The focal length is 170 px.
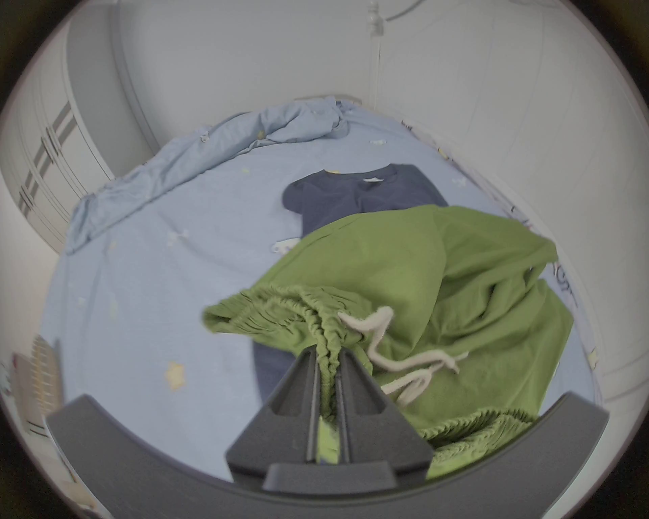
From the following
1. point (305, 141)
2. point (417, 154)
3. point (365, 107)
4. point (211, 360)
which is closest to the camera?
point (211, 360)

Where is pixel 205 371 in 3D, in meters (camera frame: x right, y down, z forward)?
(-0.137, 0.130, 0.157)

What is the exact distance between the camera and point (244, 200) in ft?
1.01

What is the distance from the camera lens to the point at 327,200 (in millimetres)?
251

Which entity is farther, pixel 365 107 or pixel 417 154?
pixel 365 107

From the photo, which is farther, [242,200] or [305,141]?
[305,141]

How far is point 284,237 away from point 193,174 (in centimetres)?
39.4

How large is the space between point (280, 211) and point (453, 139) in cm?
52.4

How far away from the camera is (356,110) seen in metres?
0.61

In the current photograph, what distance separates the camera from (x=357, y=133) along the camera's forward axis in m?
0.48

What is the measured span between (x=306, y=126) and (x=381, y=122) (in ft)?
1.01

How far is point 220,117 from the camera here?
94.0 centimetres

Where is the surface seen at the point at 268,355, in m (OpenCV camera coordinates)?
(-0.058, 0.101, 0.166)

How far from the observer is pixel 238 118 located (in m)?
0.44

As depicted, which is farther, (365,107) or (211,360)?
(365,107)

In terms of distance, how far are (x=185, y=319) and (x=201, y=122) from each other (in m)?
1.49

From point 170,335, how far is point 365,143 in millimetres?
594

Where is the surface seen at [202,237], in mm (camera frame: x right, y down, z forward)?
(-210, -38, 264)

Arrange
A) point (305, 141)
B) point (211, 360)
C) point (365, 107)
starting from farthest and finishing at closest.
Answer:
1. point (365, 107)
2. point (305, 141)
3. point (211, 360)

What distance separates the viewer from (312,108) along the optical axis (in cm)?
44.6

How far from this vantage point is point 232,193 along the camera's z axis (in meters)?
0.33

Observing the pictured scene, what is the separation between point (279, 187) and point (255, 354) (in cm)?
28.8

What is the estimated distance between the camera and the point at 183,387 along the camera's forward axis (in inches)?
5.65
